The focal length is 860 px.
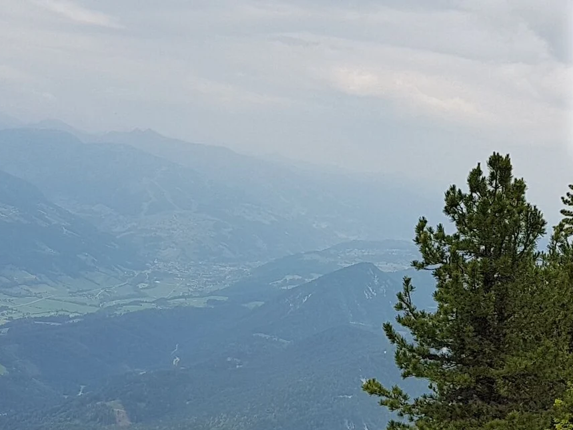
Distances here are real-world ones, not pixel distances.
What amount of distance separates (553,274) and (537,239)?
0.81 meters

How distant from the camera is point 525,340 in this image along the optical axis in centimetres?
1691

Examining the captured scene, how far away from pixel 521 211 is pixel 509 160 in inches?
43.2

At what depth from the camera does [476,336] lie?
56.6 ft

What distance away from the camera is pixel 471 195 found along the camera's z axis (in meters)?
17.7

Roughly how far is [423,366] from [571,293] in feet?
11.1

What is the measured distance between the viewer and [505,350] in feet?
55.8

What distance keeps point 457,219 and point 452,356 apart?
2.84 meters

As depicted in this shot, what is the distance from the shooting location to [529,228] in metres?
17.4

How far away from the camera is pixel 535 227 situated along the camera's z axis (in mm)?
17371

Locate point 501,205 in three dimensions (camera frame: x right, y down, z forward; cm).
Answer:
(438, -19, 1707)

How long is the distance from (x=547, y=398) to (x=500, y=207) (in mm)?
3873

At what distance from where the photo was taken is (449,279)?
17.3 m

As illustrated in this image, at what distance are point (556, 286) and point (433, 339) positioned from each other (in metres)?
2.74

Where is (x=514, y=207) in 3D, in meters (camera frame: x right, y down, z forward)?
(4.69, -0.14, 17.28)

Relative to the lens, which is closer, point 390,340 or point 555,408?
point 555,408

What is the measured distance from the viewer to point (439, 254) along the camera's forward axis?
1762cm

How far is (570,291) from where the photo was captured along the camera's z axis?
17.3 meters

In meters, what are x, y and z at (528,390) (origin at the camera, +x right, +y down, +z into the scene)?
(4.87, 3.50, 16.87)
